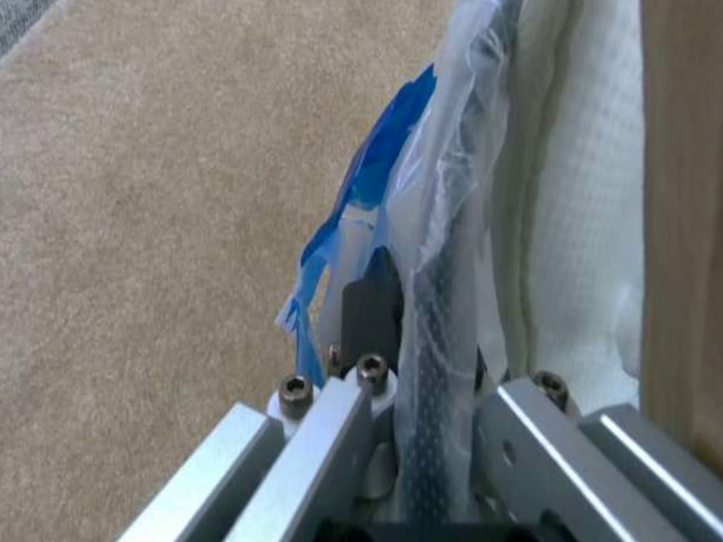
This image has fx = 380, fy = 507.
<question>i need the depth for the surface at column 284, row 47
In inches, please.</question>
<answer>around 19.0 in</answer>
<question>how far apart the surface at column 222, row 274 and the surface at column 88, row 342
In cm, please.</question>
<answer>around 12.3 cm</answer>
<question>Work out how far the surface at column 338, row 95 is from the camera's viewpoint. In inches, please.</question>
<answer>around 19.1 in</answer>
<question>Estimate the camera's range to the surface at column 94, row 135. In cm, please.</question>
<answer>around 39.0 cm</answer>
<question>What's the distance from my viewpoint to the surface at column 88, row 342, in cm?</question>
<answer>around 33.5 cm</answer>
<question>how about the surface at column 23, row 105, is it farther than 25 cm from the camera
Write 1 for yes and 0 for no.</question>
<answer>1</answer>
